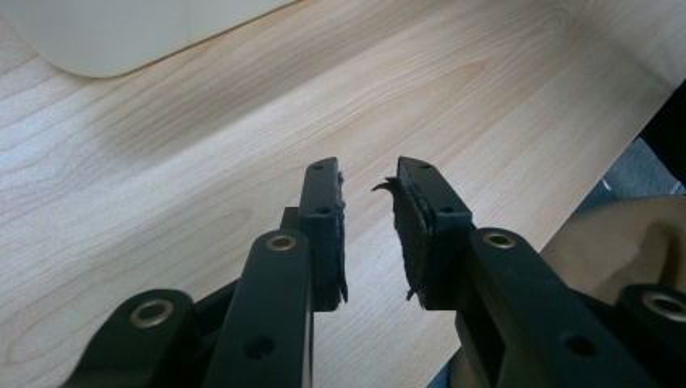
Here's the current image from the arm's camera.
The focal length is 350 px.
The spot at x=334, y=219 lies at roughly 8.2 centimetres from the camera.
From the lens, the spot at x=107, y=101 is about 15.9 centimetres away.
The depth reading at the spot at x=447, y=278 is 8.4 centimetres.
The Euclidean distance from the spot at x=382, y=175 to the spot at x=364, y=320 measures 7.9 centimetres.
